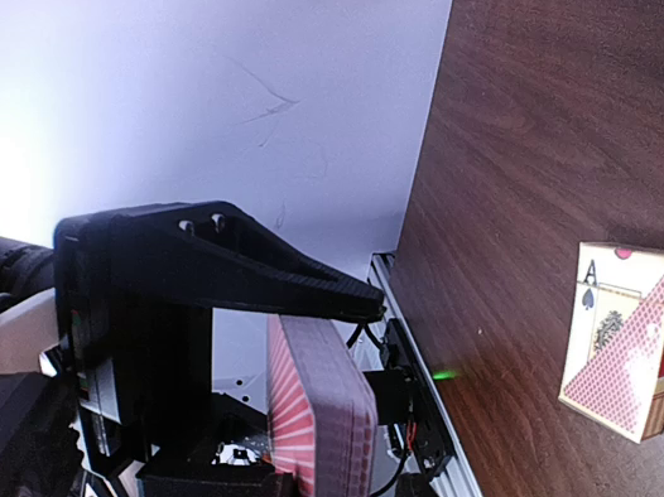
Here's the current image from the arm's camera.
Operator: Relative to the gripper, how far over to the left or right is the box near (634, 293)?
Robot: Right 0.138m
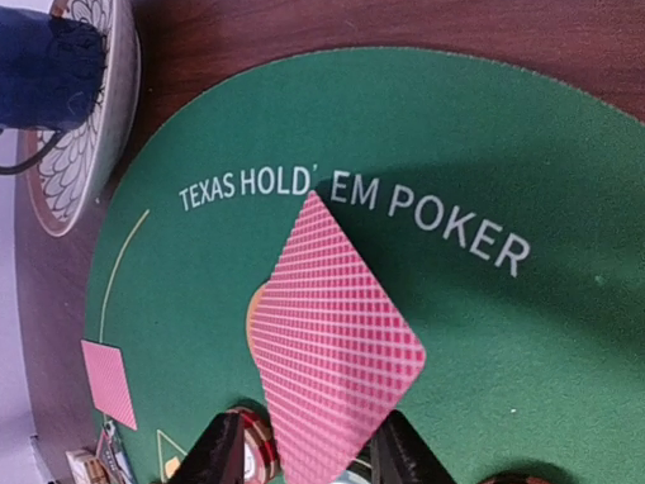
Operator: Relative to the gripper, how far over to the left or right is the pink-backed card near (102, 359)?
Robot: Left 0.161m
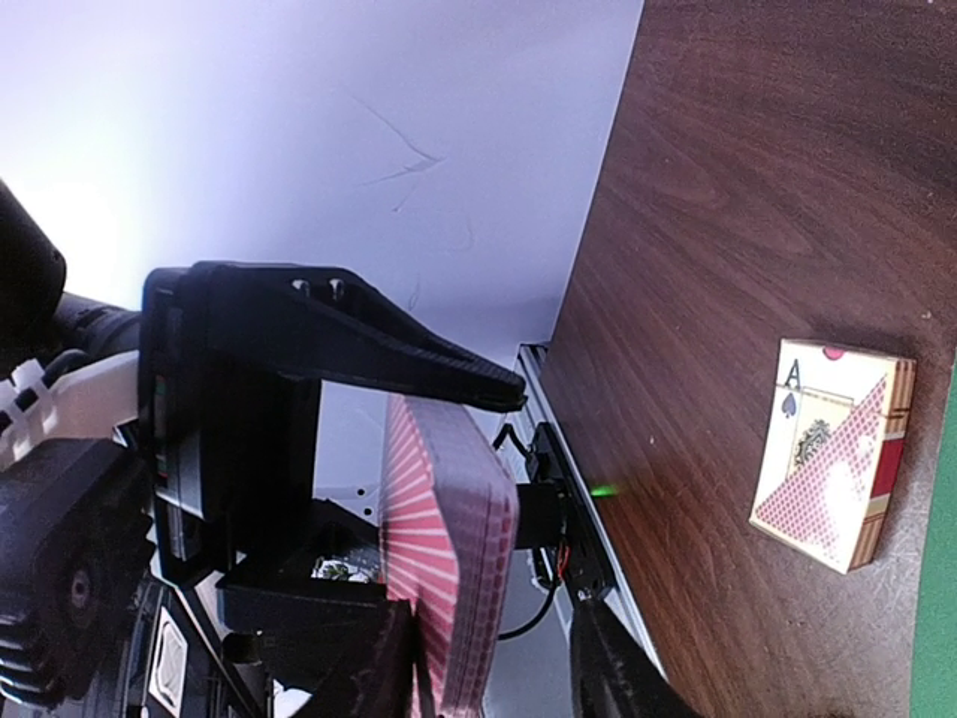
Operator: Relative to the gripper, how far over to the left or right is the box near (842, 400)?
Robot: Right 0.145m
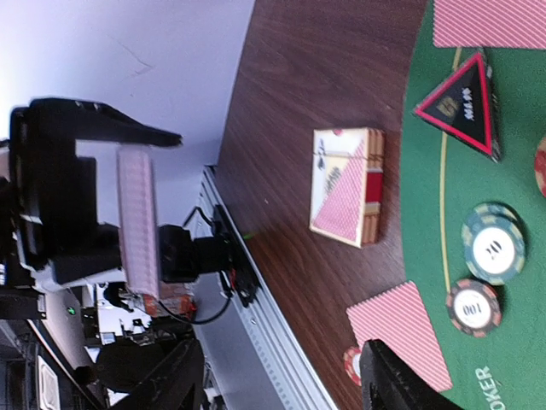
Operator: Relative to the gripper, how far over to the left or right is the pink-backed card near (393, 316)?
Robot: Right 0.089m
